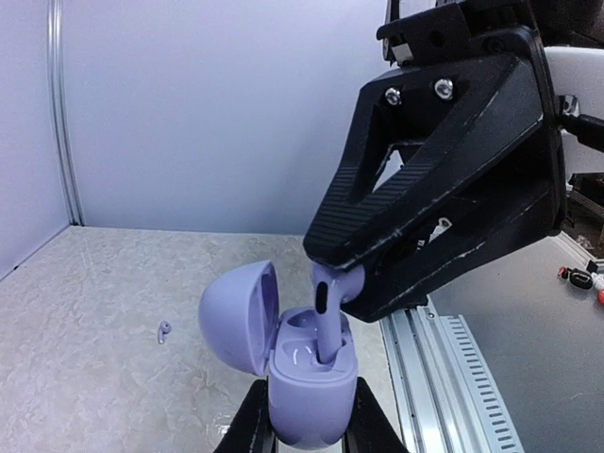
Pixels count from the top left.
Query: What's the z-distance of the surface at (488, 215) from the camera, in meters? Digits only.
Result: 0.087
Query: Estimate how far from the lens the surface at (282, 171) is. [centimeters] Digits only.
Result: 71.1
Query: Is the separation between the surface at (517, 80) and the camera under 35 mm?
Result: no
